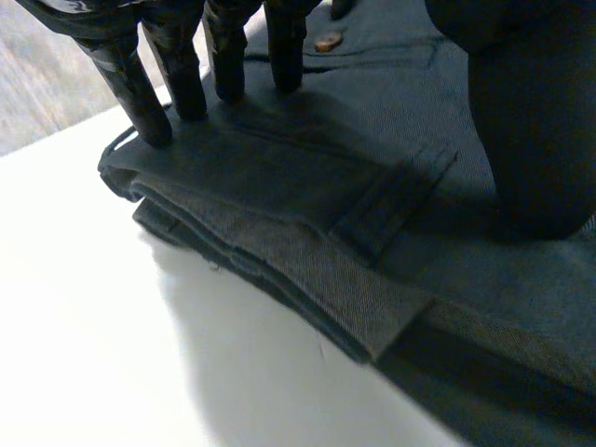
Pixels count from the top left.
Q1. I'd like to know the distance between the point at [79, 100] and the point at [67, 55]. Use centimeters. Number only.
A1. 6.0

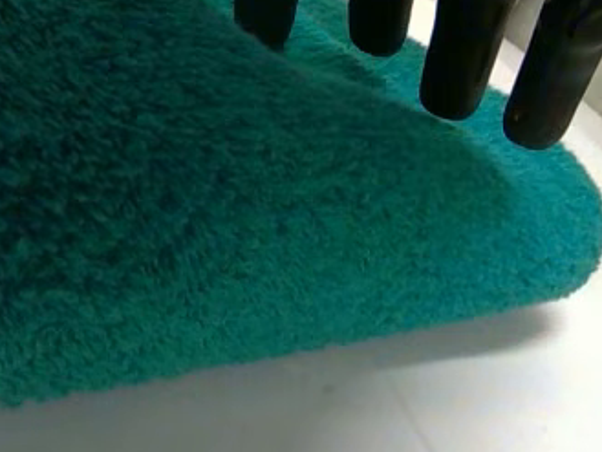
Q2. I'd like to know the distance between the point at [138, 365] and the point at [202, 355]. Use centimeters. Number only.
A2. 1.4

